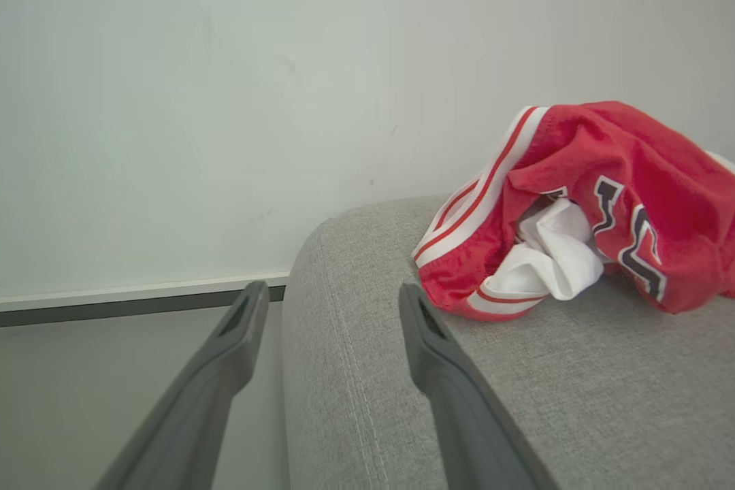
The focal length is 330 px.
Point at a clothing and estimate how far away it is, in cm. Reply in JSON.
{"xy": [661, 211], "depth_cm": 15.4}
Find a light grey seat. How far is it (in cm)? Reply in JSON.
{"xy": [633, 385], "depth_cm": 15.1}
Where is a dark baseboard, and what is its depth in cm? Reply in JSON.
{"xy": [192, 301], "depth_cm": 65.9}
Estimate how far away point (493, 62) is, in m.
0.493
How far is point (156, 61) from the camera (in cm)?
42.0
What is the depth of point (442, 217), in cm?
24.9
